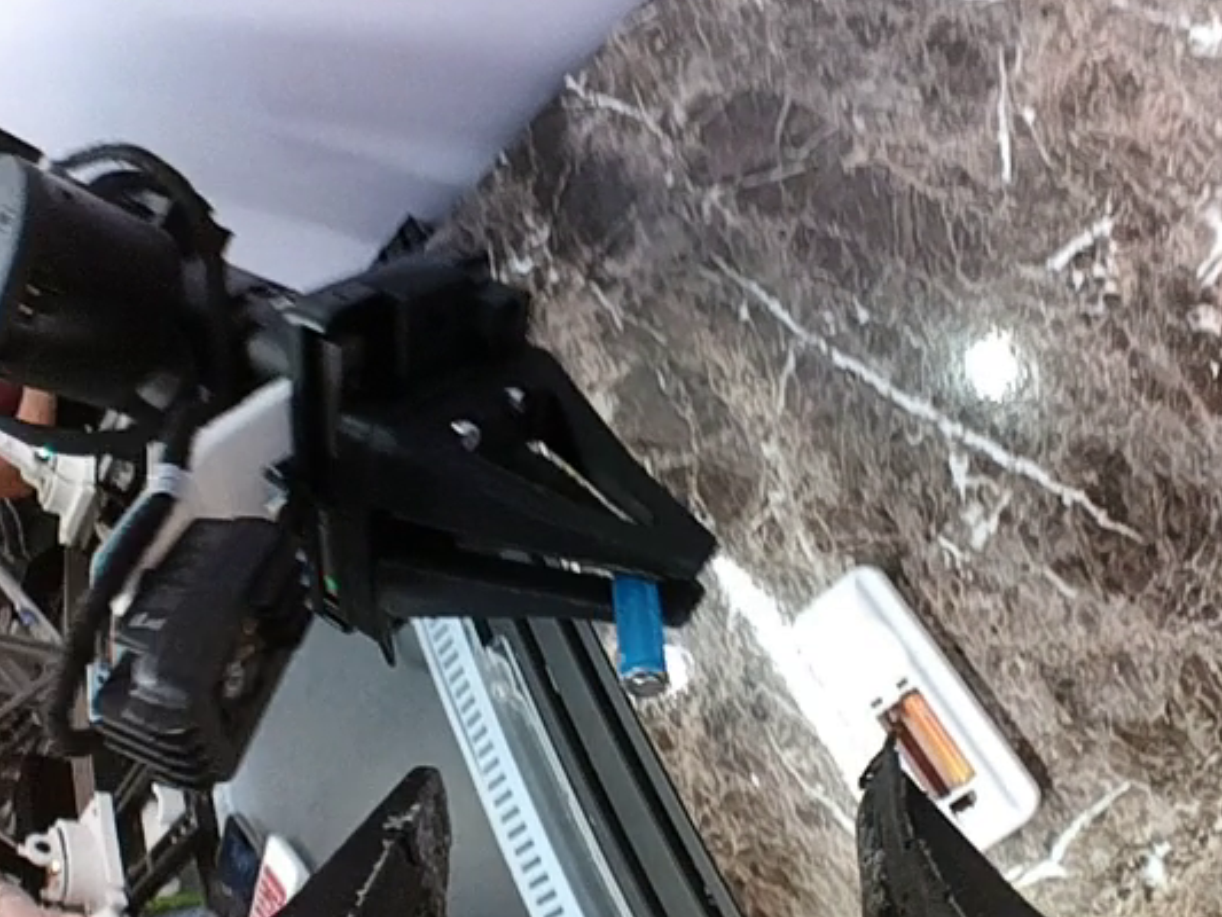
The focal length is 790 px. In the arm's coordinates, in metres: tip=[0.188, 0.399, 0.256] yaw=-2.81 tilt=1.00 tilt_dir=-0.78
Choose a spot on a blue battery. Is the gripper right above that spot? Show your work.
Blue battery: pixel (638, 599)
Where the gripper would land: (993, 734)
Gap right in the image: about -0.040 m
Gap up in the image: about 0.039 m
Image right, in the arm's axes = (cos(yaw), sin(yaw)) = (cos(-2.81), sin(-2.81)) = (-0.946, -0.326)
Image up, in the arm's axes = (-sin(yaw), cos(yaw)) = (0.326, -0.946)
Move = gap right * image right + gap up * image up = -0.040 * (-0.946, -0.326) + 0.039 * (0.326, -0.946) = (0.051, -0.024) m
Target = tip + move = (0.188, 0.399) + (0.051, -0.024) = (0.239, 0.375) m
Length of the move = sqrt(0.051^2 + (-0.024)^2) = 0.056 m
Lined up (within 0.02 m)? 0.056 >= 0.02, so no
